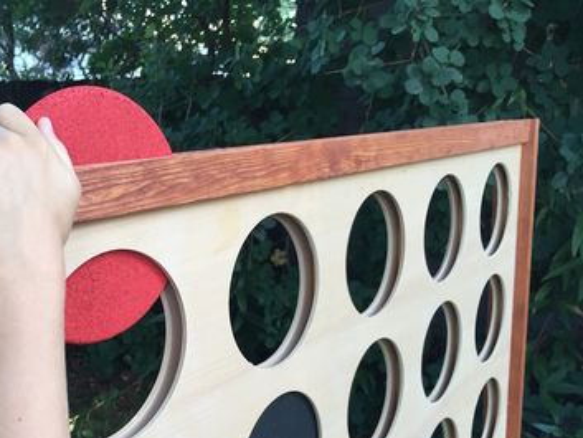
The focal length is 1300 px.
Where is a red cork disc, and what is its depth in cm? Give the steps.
Position in the image: (109, 271)
Edge pixels: (96, 86), (113, 334)
Size in pixels = √((113 - 96)² + (334 - 86)²) = 249 px
True size ≈ 14.5 cm
Depth = focal length · true size / size in pixels = 1300 · 14.5 / 249 = 75.7 cm
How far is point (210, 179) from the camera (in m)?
0.783
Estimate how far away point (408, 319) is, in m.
1.025
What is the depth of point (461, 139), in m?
1.066
